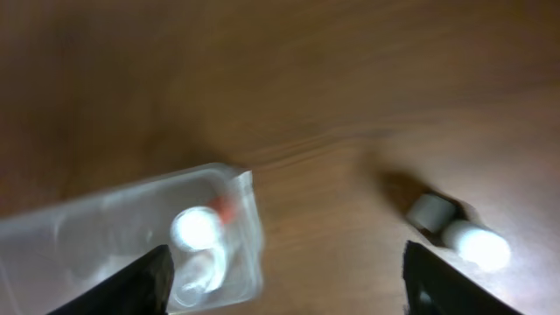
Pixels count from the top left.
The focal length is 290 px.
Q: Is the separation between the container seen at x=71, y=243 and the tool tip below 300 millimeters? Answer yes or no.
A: no
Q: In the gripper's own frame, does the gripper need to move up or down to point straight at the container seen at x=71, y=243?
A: down
